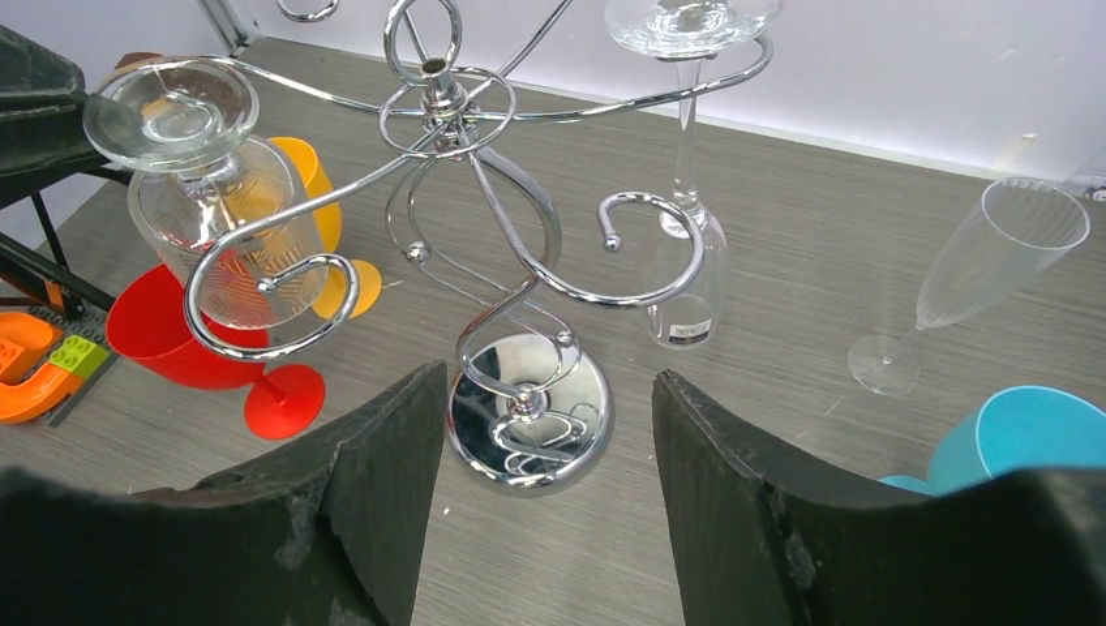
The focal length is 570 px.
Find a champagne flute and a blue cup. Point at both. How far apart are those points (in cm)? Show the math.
Champagne flute: pixel (1027, 224), depth ≈ 34.2 cm
Blue cup: pixel (1034, 427), depth ≈ 32.6 cm
Difference across the image ≈ 12.1 cm
Depth difference = 34.2 − 32.6 = 1.6 cm
Distance = √(difference across the image² + depth difference²) = √(12.1² + 1.6²) = 12.2 cm
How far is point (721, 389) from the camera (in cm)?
50.1
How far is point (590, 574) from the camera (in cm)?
42.9
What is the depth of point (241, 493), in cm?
6.4
